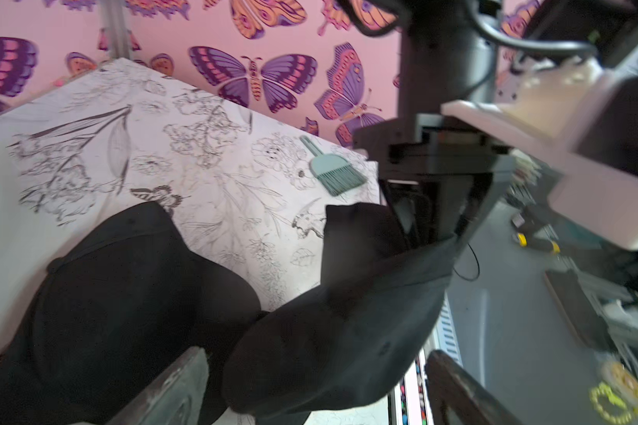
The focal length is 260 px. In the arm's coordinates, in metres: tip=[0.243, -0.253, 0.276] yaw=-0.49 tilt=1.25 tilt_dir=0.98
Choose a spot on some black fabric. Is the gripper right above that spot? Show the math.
Black fabric: pixel (331, 351)
Going straight down, the gripper lands at: (283, 400)
Offset right in the picture ≈ 0.017 m
Offset up in the picture ≈ 0.015 m
Picture right, in the arm's axes = (cos(yaw), sin(yaw)) = (cos(-0.49), sin(-0.49)) = (0.882, -0.471)
Picture up, in the arm's axes = (-sin(yaw), cos(yaw)) = (0.471, 0.882)
Move = offset right × picture right + offset up × picture up = 0.017 × (0.882, -0.471) + 0.015 × (0.471, 0.882) = (0.022, 0.005) m
New position = tip + move = (0.243, -0.253) + (0.022, 0.005) = (0.265, -0.248) m
Length of the move = √(0.022² + 0.005²) = 0.023 m
Lined up (within 0.02 m)? 0.023 ≥ 0.02, so no
